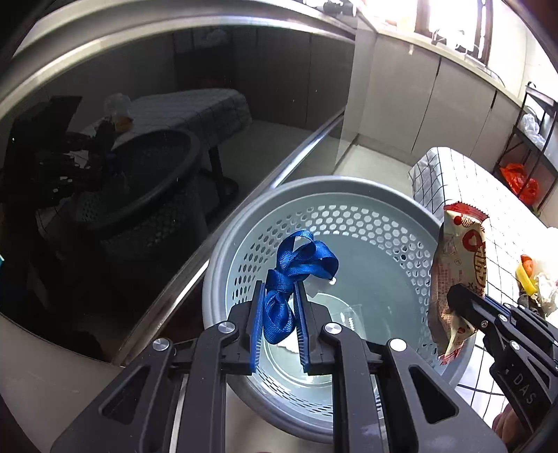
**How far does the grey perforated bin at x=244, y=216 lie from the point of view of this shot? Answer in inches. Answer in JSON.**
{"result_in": 7.9}

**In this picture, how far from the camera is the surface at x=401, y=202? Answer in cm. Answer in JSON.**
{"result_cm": 22.7}

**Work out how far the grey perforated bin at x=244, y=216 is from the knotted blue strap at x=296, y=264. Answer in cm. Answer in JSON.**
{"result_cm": 9.5}

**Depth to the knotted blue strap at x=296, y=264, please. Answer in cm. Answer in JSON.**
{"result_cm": 12.4}

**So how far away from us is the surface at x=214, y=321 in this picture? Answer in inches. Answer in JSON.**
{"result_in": 5.4}

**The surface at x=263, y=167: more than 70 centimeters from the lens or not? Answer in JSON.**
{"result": false}

